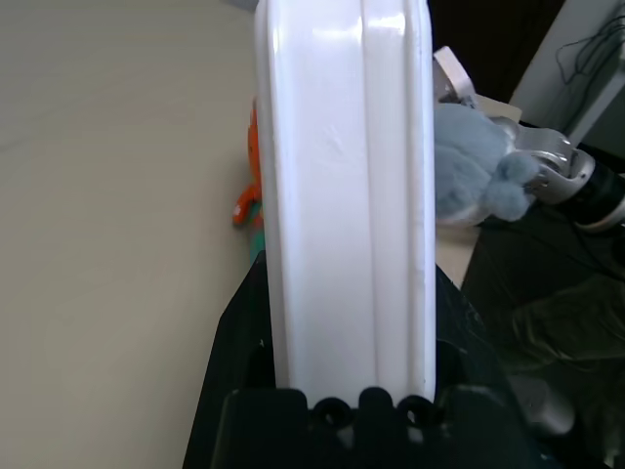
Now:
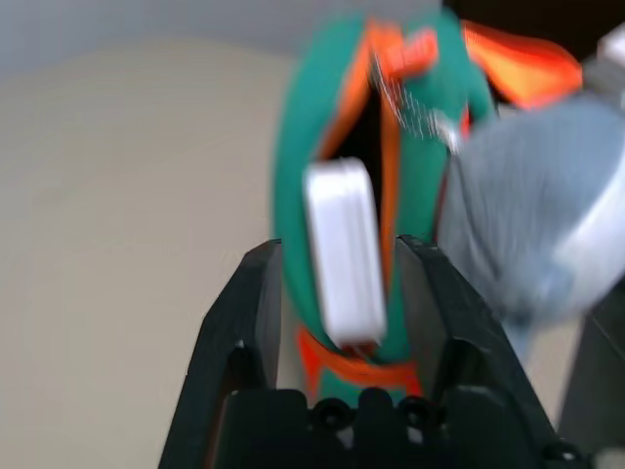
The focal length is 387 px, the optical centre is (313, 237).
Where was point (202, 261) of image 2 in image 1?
[153, 200]
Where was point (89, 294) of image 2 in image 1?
[56, 228]
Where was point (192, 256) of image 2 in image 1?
[144, 196]
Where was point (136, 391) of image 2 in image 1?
[110, 299]
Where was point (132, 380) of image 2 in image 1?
[106, 291]
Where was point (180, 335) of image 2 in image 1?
[141, 258]
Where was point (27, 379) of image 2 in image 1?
[17, 293]
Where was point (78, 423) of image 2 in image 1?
[67, 322]
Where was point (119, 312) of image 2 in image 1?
[86, 241]
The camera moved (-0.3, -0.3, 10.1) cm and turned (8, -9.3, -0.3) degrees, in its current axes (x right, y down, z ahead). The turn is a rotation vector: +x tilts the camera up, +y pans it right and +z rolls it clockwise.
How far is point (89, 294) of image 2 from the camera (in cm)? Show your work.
Same point in image 1: (56, 228)
Lens distortion: small
Without the rotation = (56, 228) rotated by (-8, 9.3, 0.3) degrees = (137, 280)
Disparity in x = 137 - 89 = 48 px
Pixels from centre = 137 - 313 = -176 px
Depth = (focal length * move right - pixels from centre * move ahead) / disparity = (387 * (-0.3) - (-176) * 10.1) / 48 = (-116.1 - (-1777.6)) / 48 = 1661.5 / 48 = 34.6 cm
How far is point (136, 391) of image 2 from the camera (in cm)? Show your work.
Same point in image 1: (110, 299)
Lens distortion: small
Without the rotation = (110, 299) rotated by (-8, 9.3, 0.3) degrees = (179, 349)
Disparity in x = 179 - 136 = 43 px
Pixels from centre = 179 - 313 = -134 px
Depth = (focal length * move right - pixels from centre * move ahead) / disparity = (387 * (-0.3) - (-134) * 10.1) / 43 = (-116.1 - (-1353.4)) / 43 = 1237.3 / 43 = 28.8 cm
